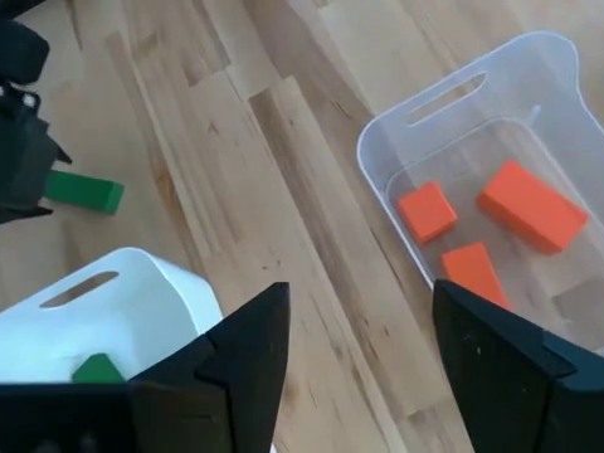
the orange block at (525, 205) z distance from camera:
0.26 meters
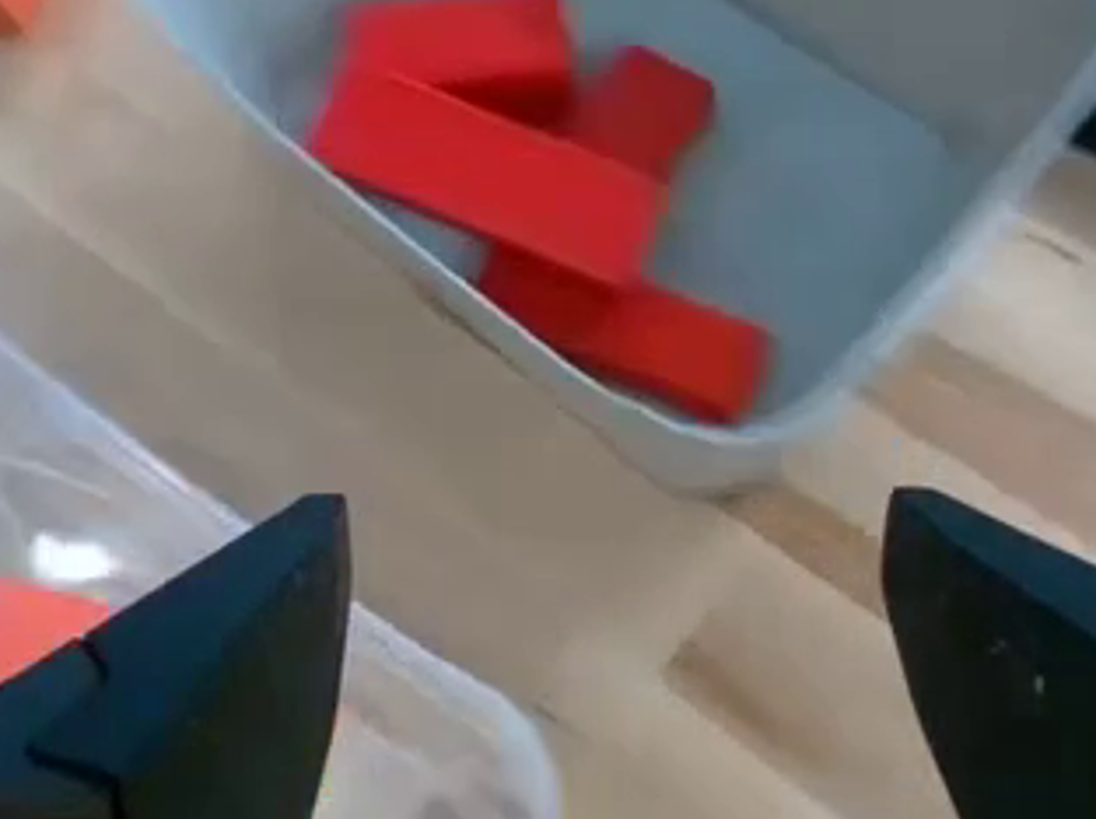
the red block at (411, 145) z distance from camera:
0.29 meters
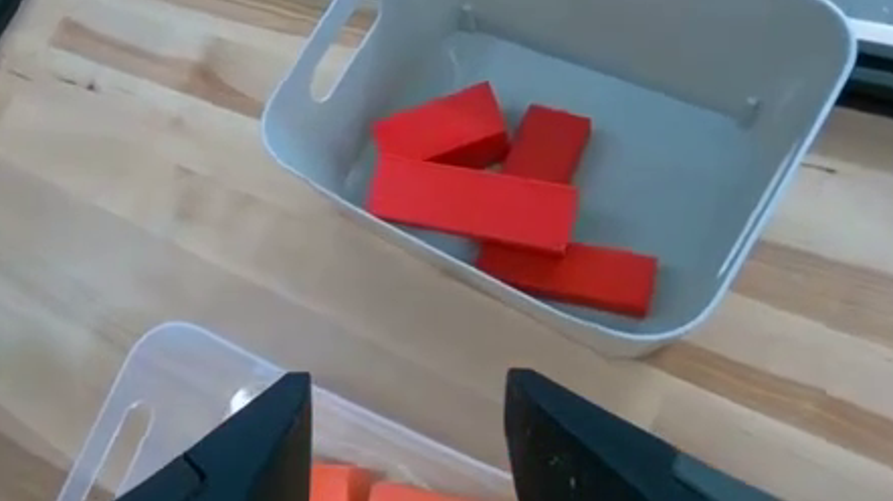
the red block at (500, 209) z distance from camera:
0.29 meters
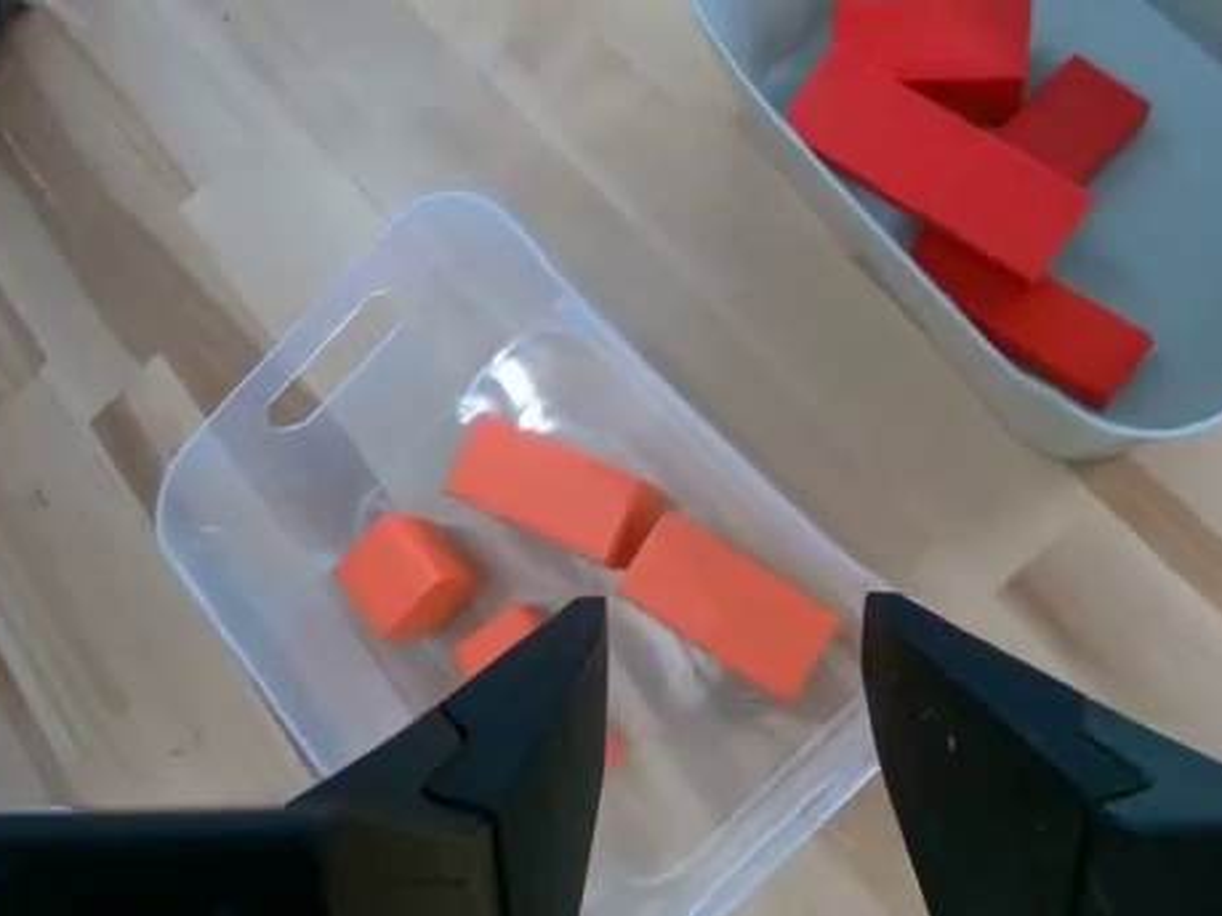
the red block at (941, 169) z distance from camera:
0.26 meters
